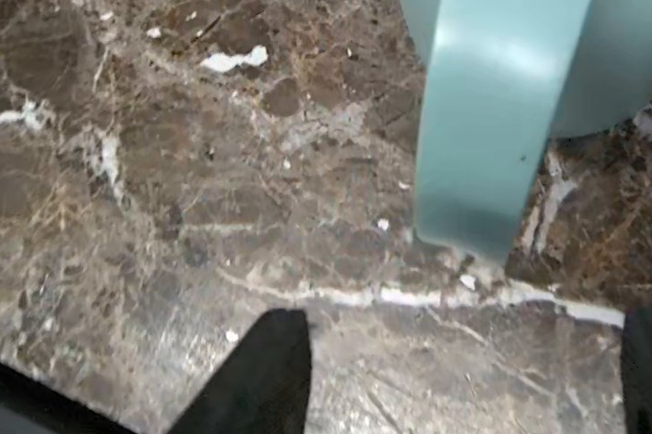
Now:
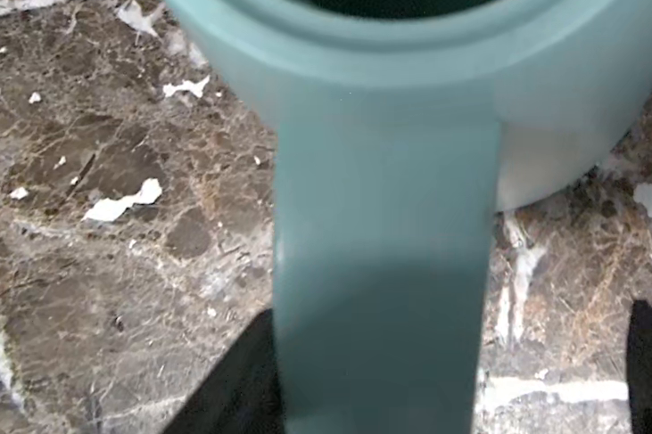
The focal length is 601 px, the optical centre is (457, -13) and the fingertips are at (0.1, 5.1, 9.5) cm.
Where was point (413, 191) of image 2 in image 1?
out of view
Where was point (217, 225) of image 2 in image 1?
[306, 96]
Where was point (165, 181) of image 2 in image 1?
[271, 51]
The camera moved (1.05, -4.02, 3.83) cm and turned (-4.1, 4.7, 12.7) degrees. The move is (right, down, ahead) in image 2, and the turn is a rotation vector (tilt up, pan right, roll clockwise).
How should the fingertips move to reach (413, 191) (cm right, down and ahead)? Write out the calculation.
Same point in image 1: out of view, so can't triangulate
Depth by eye ≈ 7.3 cm
Right of the camera ≈ -0.5 cm
Down from the camera ≈ 2.3 cm
From the fingertips = (right, down, depth) - fingertips = (-0.5, 2.3, 7.3) - (0.1, 5.1, 9.5) = (-0.6, -2.8, -2.2) cm
Between the fingers? no
